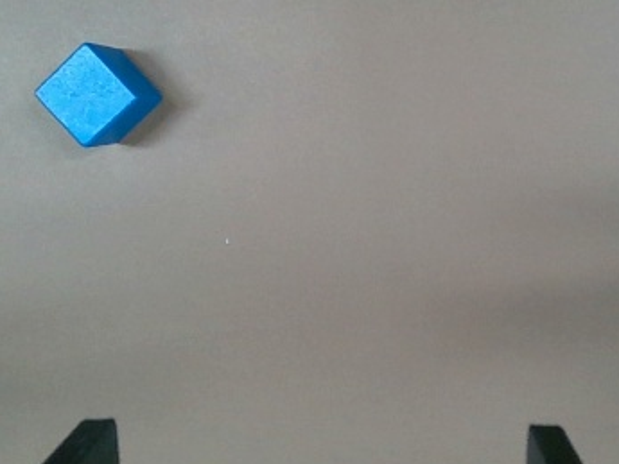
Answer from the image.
Query: Give the pixel coordinates of a blue block.
Result: [97, 94]
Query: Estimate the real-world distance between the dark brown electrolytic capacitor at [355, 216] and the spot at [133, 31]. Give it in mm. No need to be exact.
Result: I can't answer that: there isn't a dark brown electrolytic capacitor in the photo.
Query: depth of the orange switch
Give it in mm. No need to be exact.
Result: This photo doesn't show any orange switch.
